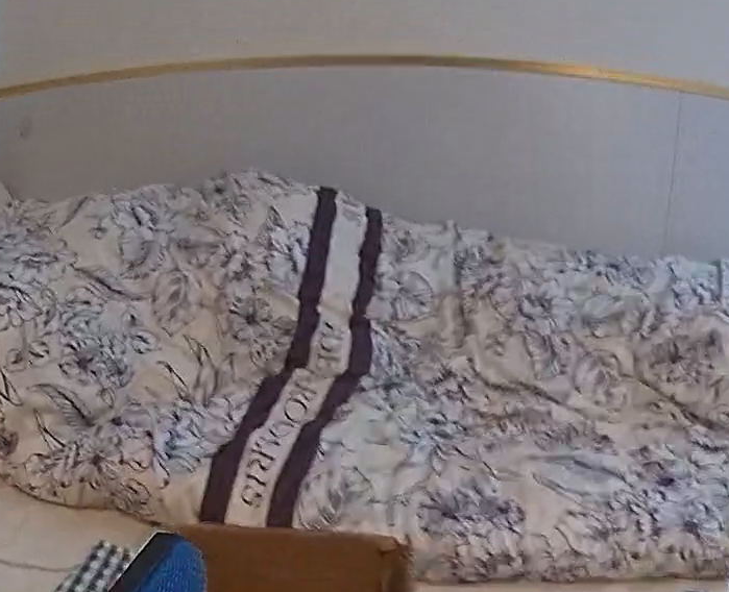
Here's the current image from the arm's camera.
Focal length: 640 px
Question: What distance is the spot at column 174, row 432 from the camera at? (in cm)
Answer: About 77.3 centimeters

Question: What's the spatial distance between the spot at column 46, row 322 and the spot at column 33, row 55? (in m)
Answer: About 0.986 meters

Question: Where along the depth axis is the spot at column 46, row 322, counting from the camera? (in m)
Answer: About 0.845 meters

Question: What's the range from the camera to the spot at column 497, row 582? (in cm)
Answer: About 62.8 centimeters

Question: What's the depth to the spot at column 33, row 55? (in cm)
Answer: About 144.3 centimeters

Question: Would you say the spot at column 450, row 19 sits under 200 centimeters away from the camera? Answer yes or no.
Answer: Yes

